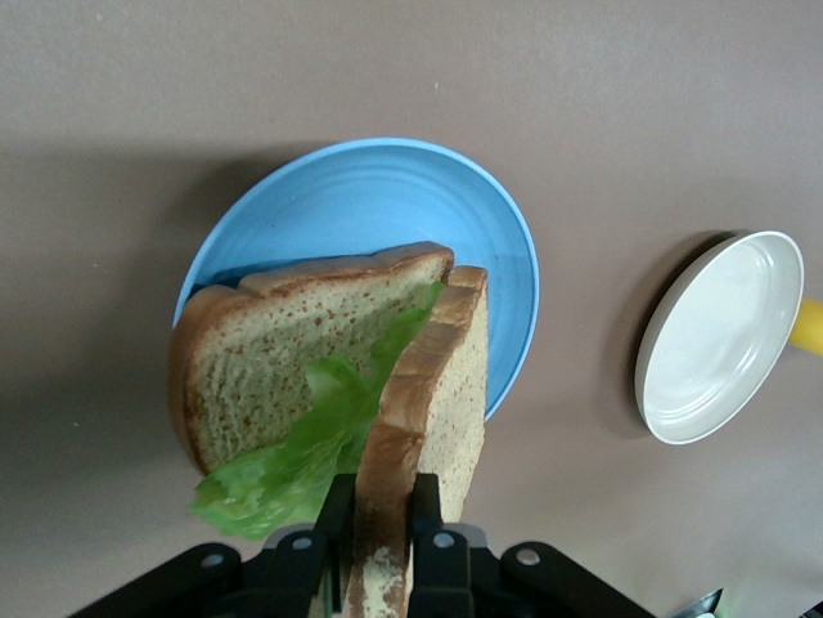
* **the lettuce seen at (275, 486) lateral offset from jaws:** 49 millimeters to the left
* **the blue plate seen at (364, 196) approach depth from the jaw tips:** 86 millimeters
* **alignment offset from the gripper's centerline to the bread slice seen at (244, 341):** 62 millimeters to the left / 46 millimeters up
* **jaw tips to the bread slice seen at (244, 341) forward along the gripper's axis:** 52 millimeters
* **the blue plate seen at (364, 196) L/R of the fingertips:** Left
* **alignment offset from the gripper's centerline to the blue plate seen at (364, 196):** 14 millimeters to the left / 112 millimeters up
